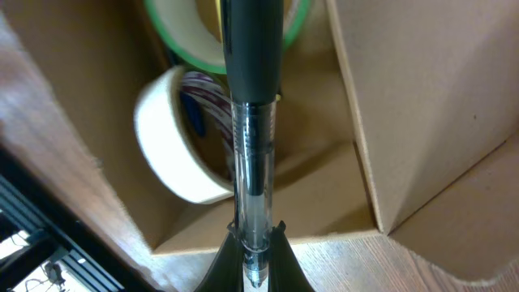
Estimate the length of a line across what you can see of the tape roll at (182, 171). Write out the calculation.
Actual span ≈ 7.5 cm
Edge pixels: (151, 82), (201, 203)
Span in pixels = √((201 - 151)² + (203 - 82)²) = 131 px
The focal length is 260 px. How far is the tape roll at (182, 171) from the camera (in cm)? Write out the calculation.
Distance from the camera = focal length · actual span / span in pixels = 260 · 7.5 / 131 = 14.9 cm
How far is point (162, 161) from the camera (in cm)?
13.8
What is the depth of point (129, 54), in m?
0.18
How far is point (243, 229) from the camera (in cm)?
8.1
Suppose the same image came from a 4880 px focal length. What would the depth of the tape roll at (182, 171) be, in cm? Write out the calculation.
Distance from the camera = focal length · actual span / span in pixels = 4880 · 7.5 / 131 = 279.4 cm
